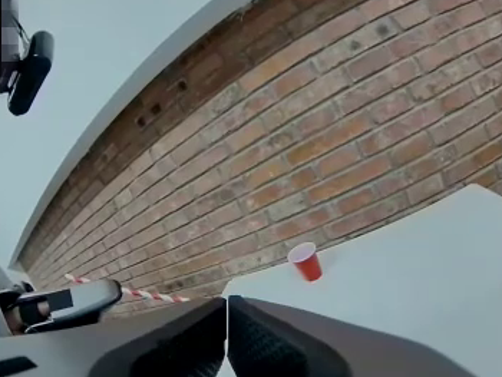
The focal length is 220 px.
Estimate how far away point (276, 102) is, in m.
0.550
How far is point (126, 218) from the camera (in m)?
0.864
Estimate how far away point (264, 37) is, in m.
0.509
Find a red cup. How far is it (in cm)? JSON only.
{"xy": [303, 255], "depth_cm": 51.7}
